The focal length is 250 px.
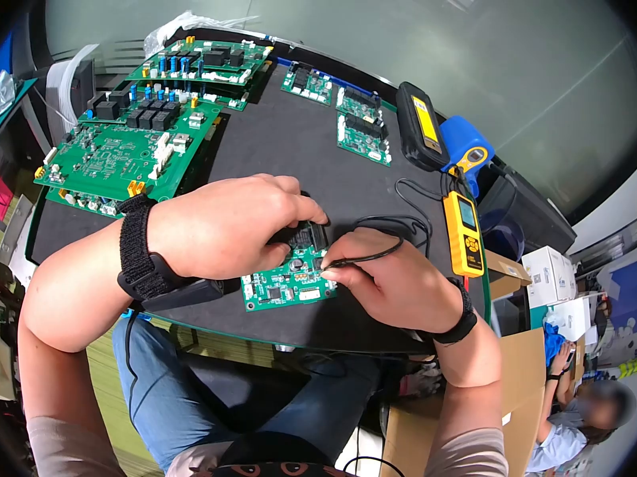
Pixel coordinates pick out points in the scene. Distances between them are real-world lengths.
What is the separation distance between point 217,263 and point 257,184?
6.3 centimetres

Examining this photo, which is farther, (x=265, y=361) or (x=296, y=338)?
(x=265, y=361)

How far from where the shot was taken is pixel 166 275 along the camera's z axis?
0.121m

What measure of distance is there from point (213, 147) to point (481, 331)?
37.7cm

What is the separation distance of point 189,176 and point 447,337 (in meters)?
0.313

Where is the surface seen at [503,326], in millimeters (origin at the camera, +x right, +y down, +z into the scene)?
(844, 398, 822)

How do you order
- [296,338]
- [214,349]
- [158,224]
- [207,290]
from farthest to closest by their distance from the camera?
1. [214,349]
2. [296,338]
3. [207,290]
4. [158,224]

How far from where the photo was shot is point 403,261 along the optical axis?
18.5 cm

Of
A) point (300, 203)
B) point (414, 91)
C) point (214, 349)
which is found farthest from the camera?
point (214, 349)

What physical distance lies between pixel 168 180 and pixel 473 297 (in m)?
0.466

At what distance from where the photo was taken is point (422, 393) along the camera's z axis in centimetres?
62.3

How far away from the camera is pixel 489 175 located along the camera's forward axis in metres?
1.072

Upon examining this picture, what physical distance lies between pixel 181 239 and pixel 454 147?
47.1 centimetres

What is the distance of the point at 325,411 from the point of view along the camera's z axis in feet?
1.540

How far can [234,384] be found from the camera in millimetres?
516

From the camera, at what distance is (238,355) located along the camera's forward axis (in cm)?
92.8

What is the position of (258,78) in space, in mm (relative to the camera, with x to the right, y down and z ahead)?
(-101, -271, 339)

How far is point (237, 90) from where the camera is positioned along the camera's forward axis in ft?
0.980

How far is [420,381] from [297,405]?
386 millimetres

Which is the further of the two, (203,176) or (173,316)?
(203,176)

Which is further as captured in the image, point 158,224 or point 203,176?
point 203,176

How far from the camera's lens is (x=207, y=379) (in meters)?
0.493

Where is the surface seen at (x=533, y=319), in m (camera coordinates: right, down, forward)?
(0.787, 0.293, 0.597)
